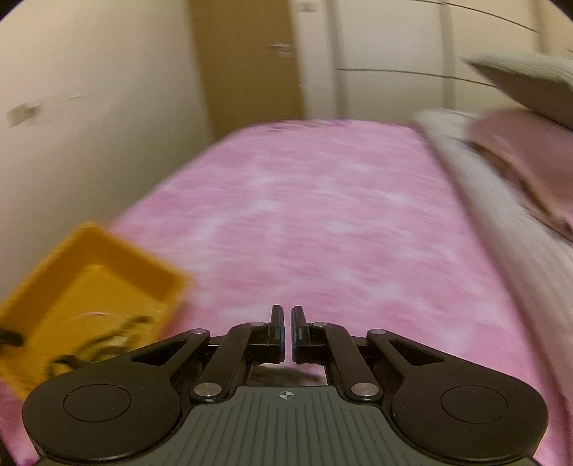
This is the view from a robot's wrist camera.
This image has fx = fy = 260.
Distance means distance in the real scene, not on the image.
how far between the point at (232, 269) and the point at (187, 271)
78 mm
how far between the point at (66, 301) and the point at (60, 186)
1197 mm
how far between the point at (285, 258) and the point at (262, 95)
2008 mm
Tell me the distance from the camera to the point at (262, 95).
1964 mm
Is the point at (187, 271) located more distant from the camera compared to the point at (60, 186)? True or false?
false
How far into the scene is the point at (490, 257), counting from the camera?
363 mm
